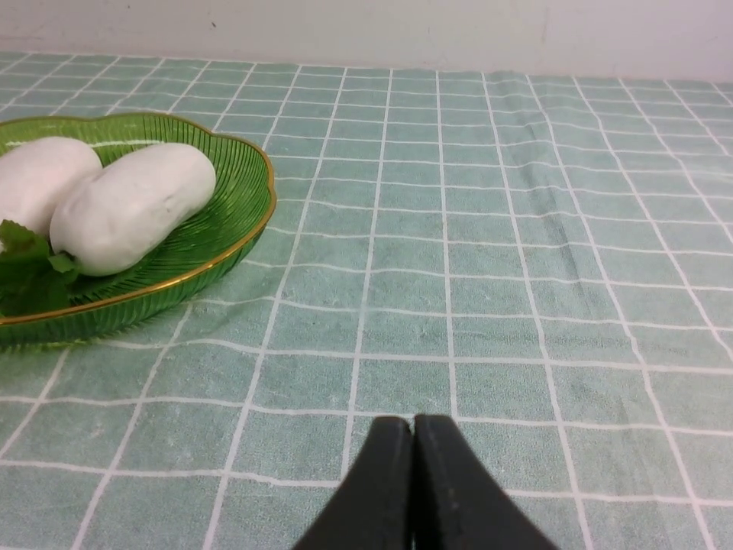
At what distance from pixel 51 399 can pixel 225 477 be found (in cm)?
9.9

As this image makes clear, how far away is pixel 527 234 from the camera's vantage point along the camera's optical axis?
460 millimetres

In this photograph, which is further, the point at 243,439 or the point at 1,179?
the point at 1,179

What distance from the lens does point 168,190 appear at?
0.413 m

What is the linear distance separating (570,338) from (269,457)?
173 millimetres

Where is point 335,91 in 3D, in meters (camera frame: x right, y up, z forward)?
(-0.030, 0.180, 0.683)

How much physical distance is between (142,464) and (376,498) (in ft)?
0.774

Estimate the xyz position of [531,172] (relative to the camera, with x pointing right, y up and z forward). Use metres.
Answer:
(0.129, 0.080, 0.539)

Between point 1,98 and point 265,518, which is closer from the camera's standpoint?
point 265,518

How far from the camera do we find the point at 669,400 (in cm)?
33.2

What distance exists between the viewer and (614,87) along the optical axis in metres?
0.706

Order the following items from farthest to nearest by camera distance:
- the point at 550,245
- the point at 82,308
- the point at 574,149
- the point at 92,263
the point at 574,149 → the point at 550,245 → the point at 92,263 → the point at 82,308

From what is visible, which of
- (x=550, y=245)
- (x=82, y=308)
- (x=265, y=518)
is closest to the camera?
(x=265, y=518)

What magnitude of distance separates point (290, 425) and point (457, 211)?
0.226m

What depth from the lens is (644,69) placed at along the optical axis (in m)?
0.731

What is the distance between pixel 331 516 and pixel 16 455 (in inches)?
10.39

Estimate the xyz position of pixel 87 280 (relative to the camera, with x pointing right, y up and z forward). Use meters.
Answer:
(-0.159, -0.003, 0.402)

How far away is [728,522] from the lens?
10.80 inches

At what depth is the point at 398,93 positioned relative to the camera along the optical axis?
68.2cm

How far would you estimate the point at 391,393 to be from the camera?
1.095 ft

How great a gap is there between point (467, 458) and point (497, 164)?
47.5 cm

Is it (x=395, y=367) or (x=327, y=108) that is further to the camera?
(x=327, y=108)

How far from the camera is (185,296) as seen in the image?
370 mm
